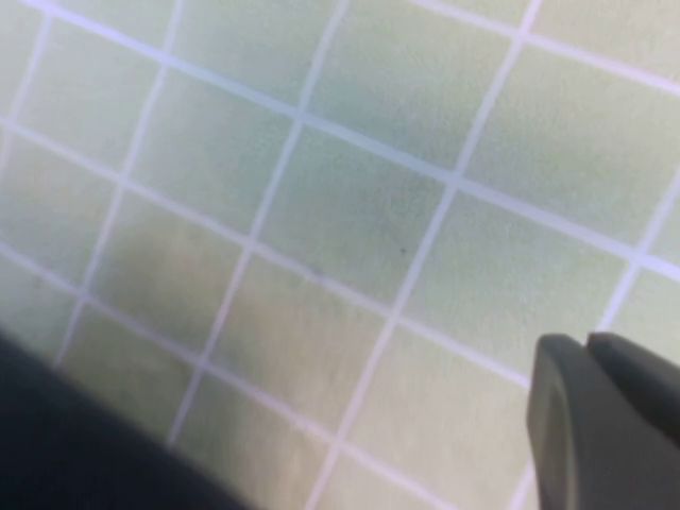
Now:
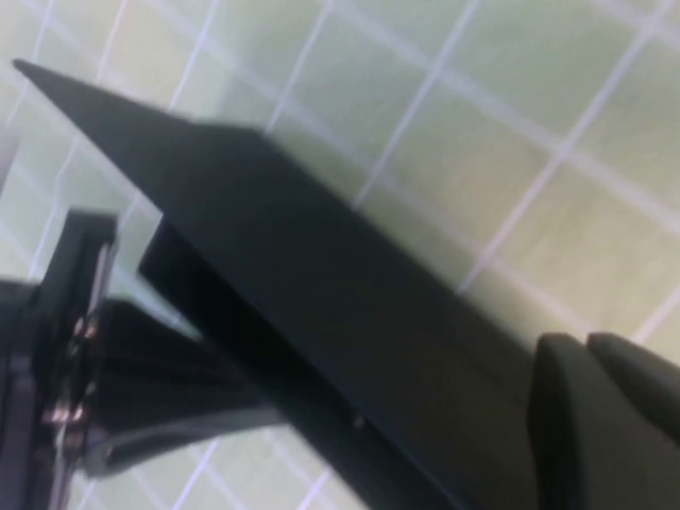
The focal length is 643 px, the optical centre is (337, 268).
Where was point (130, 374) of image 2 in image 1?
out of view
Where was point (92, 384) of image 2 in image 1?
out of view
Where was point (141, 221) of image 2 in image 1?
out of view
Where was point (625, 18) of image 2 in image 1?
[236, 230]
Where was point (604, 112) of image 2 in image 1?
[238, 311]
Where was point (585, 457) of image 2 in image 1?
on the gripper
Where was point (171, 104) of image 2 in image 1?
out of view
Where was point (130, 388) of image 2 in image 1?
out of view
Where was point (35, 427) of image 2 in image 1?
out of view
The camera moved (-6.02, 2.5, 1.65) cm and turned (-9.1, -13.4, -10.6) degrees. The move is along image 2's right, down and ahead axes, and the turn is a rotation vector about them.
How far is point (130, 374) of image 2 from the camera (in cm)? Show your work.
Same point in image 1: out of view, so can't triangulate
Depth by eye ≈ 20.7 cm
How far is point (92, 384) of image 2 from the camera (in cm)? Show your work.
Same point in image 1: out of view, so can't triangulate
Depth by eye ≈ 19.8 cm
